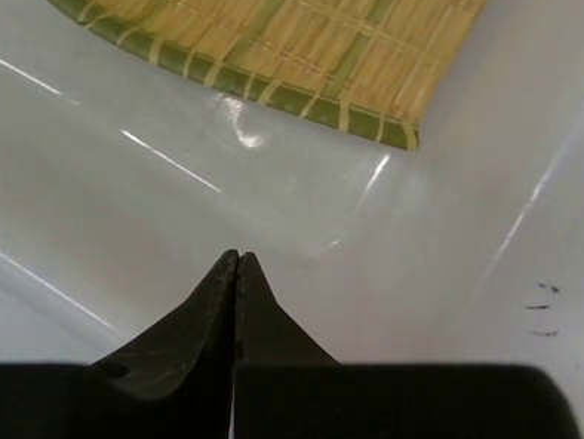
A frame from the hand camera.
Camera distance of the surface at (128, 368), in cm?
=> Close to 7.6 cm.
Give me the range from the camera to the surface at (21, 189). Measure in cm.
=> I'd say 28.9 cm.
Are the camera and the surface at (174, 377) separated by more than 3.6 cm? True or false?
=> true
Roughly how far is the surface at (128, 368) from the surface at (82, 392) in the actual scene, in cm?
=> Best guess: 4.4 cm.
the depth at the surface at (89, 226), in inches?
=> About 11.4 in.
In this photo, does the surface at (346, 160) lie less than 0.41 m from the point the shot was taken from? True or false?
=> true
